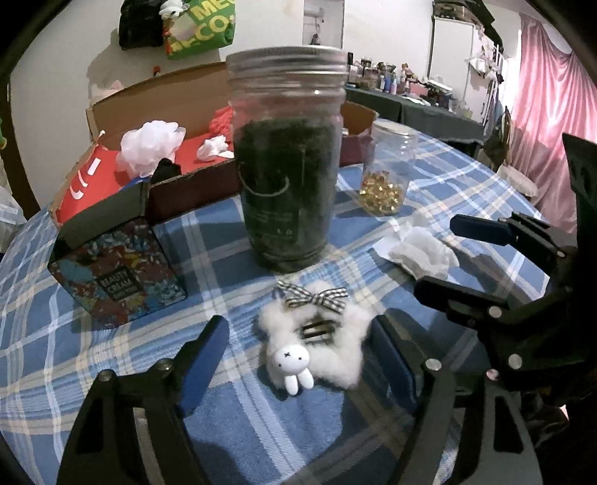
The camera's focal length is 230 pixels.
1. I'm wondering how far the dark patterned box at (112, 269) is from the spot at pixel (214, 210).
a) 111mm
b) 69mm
a)
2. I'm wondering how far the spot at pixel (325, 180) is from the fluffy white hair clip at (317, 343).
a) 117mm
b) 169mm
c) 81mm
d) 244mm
c)
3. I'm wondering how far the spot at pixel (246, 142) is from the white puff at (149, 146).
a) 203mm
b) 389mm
a)
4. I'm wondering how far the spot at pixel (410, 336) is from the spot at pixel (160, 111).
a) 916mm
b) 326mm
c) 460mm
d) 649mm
c)
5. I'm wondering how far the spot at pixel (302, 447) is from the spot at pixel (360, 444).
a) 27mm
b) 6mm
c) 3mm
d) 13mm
a)
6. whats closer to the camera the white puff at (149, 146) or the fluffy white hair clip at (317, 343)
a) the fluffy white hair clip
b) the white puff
a)
